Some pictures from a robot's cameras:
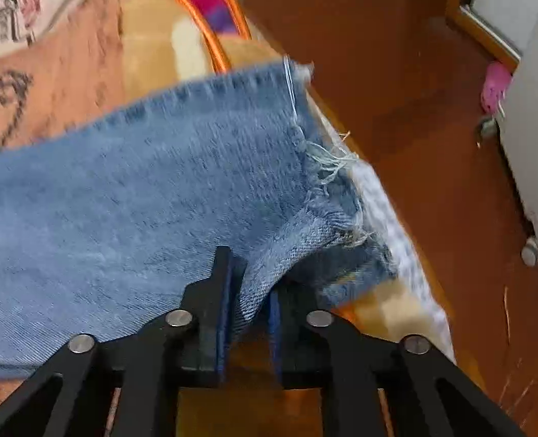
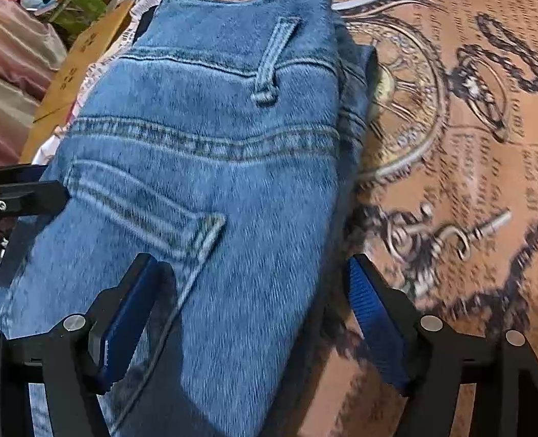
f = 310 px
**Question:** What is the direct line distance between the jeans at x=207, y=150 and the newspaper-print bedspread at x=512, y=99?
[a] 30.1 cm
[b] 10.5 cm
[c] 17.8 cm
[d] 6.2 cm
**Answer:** c

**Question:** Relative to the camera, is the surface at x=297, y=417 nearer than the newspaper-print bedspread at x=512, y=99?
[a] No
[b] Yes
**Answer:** b

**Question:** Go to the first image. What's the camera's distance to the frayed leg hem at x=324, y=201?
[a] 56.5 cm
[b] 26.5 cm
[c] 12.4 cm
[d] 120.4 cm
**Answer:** c

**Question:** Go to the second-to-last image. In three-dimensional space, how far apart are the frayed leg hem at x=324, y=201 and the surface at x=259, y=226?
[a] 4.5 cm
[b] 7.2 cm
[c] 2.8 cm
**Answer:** c

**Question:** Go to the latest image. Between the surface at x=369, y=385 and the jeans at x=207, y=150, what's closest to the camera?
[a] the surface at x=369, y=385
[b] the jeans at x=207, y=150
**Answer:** a

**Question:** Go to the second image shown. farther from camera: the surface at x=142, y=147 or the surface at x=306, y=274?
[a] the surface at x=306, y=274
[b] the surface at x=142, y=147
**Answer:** b

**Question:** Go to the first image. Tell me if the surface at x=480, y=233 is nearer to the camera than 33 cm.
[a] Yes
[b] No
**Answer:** b

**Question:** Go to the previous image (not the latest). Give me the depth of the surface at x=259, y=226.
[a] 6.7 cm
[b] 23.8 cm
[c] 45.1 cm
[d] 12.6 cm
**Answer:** d

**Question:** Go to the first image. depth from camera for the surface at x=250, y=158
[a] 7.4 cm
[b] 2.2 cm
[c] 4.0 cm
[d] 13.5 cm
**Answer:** d

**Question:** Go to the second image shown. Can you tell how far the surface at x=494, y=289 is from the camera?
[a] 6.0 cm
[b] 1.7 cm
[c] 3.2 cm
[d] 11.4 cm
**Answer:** d

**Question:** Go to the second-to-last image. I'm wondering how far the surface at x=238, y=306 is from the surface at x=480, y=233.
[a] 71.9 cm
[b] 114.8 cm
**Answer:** a

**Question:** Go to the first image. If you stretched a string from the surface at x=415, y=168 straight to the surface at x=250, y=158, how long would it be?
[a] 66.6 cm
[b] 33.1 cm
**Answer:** a

